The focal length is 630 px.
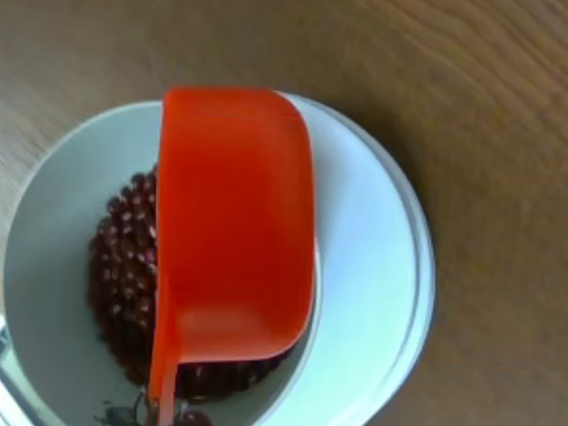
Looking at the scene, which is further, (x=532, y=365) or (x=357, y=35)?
(x=357, y=35)

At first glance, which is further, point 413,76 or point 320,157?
point 413,76

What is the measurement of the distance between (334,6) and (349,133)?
0.078 metres

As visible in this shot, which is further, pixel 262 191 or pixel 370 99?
pixel 370 99

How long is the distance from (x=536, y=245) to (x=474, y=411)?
68mm

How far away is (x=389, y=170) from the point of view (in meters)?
0.242

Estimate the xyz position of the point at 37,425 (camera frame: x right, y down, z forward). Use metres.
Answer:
(-0.120, 0.104, 0.289)

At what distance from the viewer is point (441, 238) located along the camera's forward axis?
266 mm

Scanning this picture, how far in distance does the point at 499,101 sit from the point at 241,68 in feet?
0.361

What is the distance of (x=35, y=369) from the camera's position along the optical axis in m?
0.217

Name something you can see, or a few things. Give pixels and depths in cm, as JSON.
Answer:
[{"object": "bowl", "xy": [51, 255], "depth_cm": 23.9}, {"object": "red scoop", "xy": [233, 224], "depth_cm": 11.3}]

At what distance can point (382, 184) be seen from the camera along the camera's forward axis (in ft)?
0.765

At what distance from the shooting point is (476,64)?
0.880ft

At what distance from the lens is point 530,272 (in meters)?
0.257

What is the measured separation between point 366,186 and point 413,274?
0.035 meters

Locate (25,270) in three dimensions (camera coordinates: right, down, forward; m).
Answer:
(-0.099, 0.022, 0.228)

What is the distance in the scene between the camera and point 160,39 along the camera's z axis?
30.7cm

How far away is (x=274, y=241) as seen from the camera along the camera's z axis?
4.55 inches
